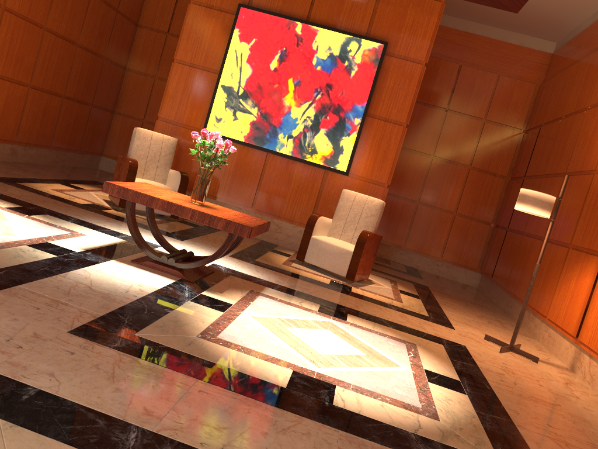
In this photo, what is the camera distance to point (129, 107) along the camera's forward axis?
930 cm

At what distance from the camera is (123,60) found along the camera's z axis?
9.13 meters

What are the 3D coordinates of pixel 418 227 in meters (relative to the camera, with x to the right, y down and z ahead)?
(2.00, 0.39, 8.68)

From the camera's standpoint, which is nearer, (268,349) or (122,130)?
(268,349)

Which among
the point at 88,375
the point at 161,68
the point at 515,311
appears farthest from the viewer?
the point at 161,68

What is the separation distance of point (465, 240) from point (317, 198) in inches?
126

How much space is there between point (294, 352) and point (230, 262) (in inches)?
79.2

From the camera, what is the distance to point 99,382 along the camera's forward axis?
203cm

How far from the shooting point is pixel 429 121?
8.61m

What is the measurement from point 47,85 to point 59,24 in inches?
34.0

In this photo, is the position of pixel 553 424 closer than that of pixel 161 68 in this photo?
Yes

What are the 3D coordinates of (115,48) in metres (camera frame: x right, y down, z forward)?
(-3.10, -2.63, 8.77)

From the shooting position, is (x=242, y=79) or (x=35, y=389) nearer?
(x=35, y=389)

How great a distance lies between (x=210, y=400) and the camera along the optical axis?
7.06 ft

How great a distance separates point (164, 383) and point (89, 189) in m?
5.19

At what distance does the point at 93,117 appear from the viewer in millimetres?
8731

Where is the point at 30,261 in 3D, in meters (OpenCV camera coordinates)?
(-1.67, 0.36, 3.23)

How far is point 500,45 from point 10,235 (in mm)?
7716

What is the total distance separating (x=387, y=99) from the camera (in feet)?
21.5

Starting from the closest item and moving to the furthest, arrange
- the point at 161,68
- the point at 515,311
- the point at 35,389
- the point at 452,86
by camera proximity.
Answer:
1. the point at 35,389
2. the point at 515,311
3. the point at 452,86
4. the point at 161,68

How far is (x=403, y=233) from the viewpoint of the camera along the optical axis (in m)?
8.71

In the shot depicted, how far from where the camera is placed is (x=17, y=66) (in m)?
6.69

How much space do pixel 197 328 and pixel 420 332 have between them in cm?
221
